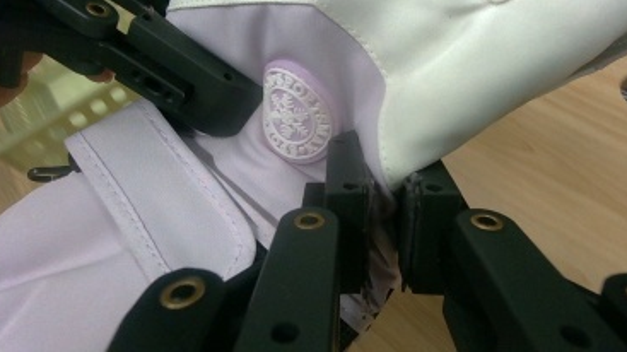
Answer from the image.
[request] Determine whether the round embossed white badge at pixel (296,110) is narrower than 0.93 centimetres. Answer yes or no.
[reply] no
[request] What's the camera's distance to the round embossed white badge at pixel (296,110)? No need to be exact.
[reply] 11 centimetres
